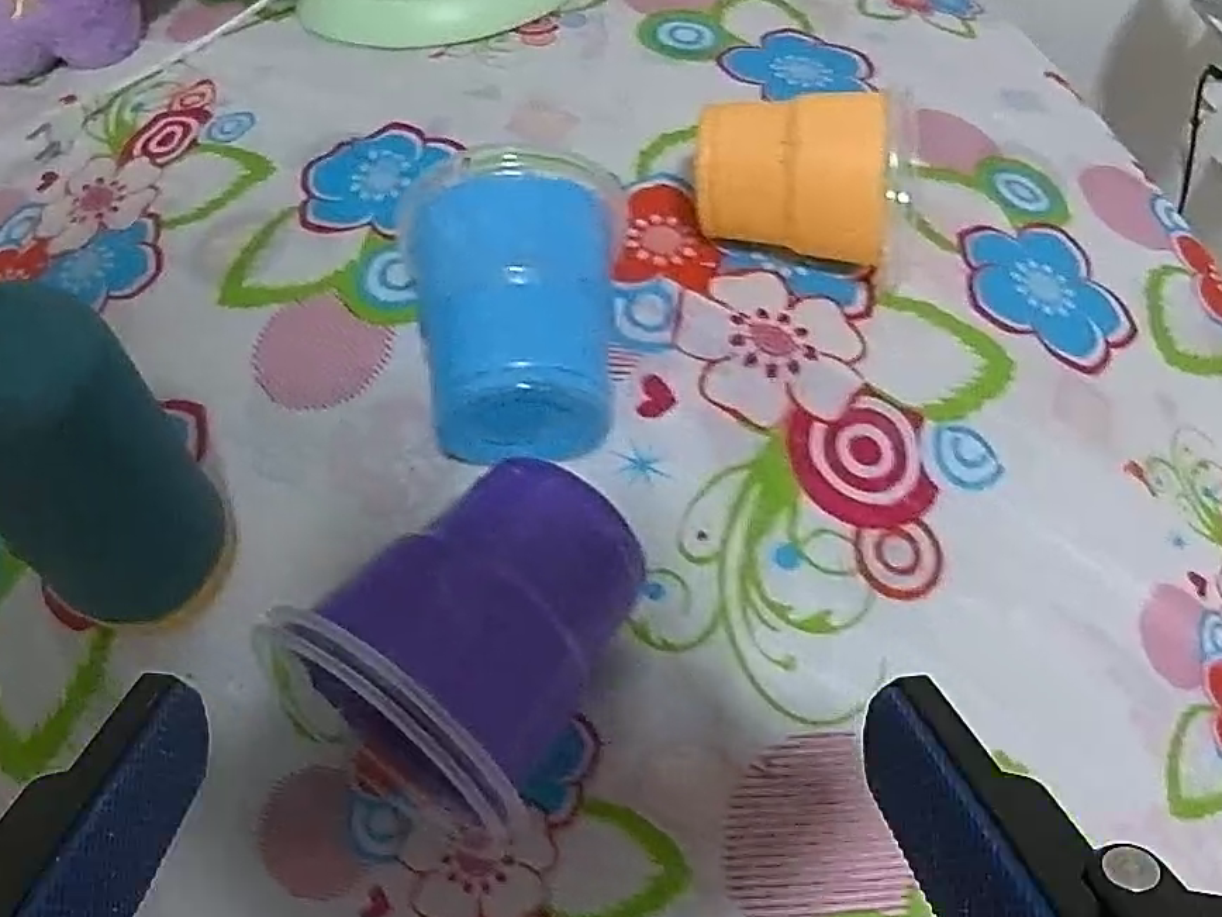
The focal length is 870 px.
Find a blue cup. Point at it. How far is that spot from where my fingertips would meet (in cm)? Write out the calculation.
Where the fingertips would meet: pixel (540, 683), depth ≈ 12.9 cm
Blue cup: pixel (506, 234), depth ≈ 24.9 cm
Forward = object depth - fingertip depth = 24.9 - 12.9 = 12.0 cm
Right of the fingertips ≈ -0.9 cm
Down from the fingertips ≈ -9.8 cm
Distance = √(forward² + right² + down²) = √(12.0² + (-0.9)² + (-9.8)²) = 15.5 cm
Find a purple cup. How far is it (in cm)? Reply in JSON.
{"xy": [458, 654], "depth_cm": 17.6}
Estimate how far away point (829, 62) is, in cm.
41.4
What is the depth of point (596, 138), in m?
0.378
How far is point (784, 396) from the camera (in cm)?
28.8
